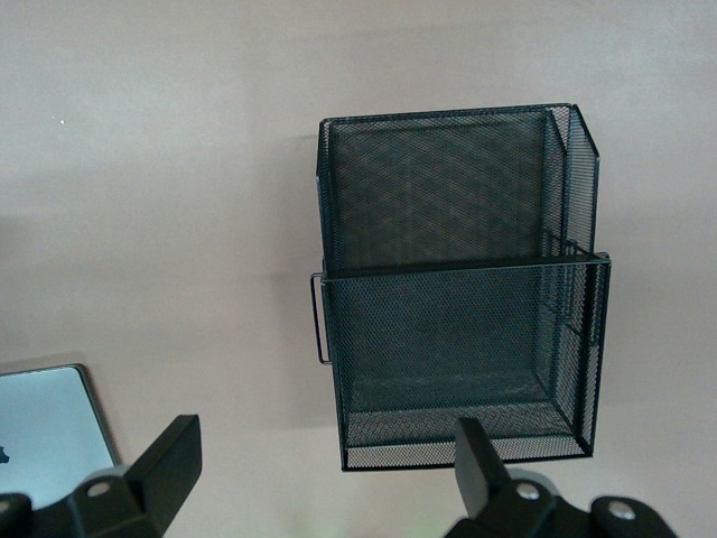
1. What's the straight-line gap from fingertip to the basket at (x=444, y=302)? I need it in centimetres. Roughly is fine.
Approximately 38 centimeters
